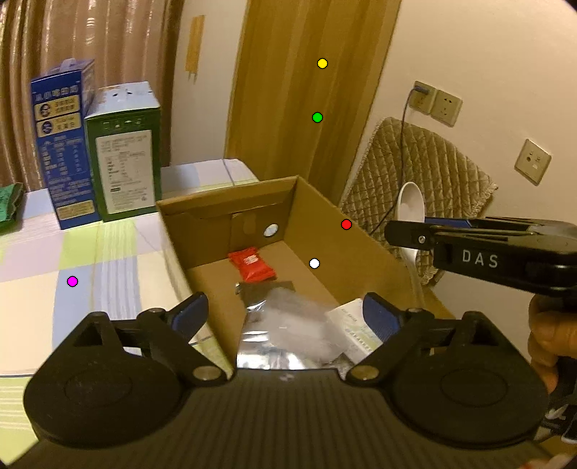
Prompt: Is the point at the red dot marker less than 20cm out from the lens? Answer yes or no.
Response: No

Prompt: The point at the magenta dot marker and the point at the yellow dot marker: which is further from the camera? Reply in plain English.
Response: Measured from the camera, the farther of the point at the magenta dot marker and the point at the yellow dot marker is the point at the yellow dot marker.

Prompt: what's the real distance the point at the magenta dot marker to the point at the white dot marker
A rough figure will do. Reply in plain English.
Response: Straight-line distance, the point at the magenta dot marker to the point at the white dot marker: 39cm.

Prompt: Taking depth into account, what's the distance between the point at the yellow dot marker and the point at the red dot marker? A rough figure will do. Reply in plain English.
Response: The estimated distance from the point at the red dot marker to the point at the yellow dot marker is 54cm.

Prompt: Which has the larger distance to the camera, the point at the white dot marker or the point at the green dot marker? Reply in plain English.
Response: Of the pair the point at the white dot marker and the point at the green dot marker, the one farther out is the point at the green dot marker.

